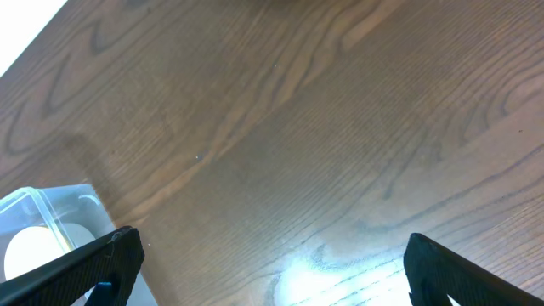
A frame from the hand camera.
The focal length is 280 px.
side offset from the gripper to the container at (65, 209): 28.8 centimetres left
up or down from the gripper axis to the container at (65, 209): down
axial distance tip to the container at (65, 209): 24.0 centimetres
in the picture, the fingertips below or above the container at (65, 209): below
